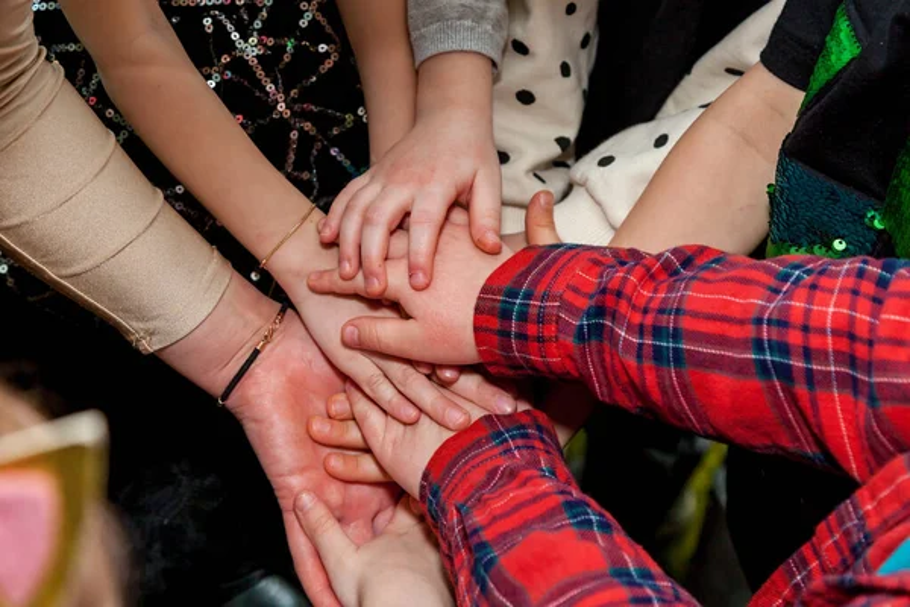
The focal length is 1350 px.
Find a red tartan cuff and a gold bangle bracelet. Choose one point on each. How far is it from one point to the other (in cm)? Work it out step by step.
Red tartan cuff: at (489, 462), depth ≈ 62.2 cm
Gold bangle bracelet: at (287, 237), depth ≈ 71.9 cm
Offset in the image plane ≈ 15.0 cm
Depth offset = 71.9 - 62.2 = 9.7 cm
Straight-line distance = √(offset in the image plane² + depth offset²) = √(15.0² + 9.7²) = 17.9 cm
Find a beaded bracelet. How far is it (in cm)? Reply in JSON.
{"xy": [254, 354], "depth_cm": 71.7}
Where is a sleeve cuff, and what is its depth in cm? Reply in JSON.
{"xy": [542, 308], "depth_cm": 61.9}
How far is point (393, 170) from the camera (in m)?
0.704
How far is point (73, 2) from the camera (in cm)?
66.5
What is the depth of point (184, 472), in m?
0.730
